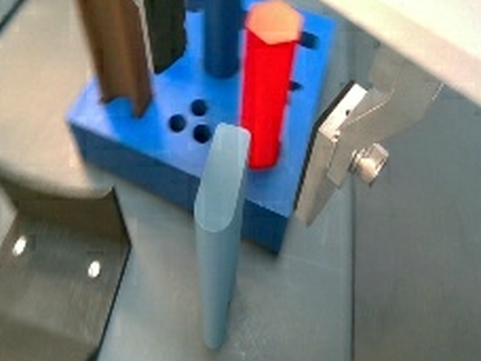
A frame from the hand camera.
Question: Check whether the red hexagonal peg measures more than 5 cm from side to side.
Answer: No

